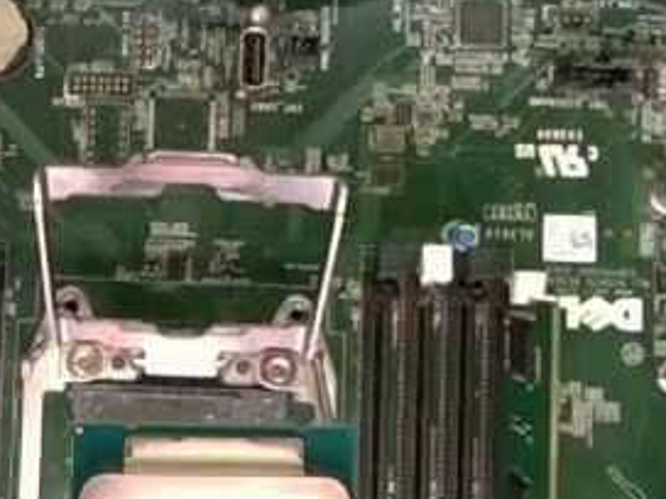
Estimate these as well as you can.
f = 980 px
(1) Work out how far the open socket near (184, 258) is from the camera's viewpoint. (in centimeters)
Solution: 23.7 cm
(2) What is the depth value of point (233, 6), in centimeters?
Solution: 23.9 cm
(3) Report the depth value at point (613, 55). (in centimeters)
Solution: 25.5 cm
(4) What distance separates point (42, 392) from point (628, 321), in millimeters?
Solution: 143 mm
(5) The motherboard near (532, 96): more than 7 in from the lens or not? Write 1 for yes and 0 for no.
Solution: 1
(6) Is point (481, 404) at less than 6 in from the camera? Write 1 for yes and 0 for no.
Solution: 0
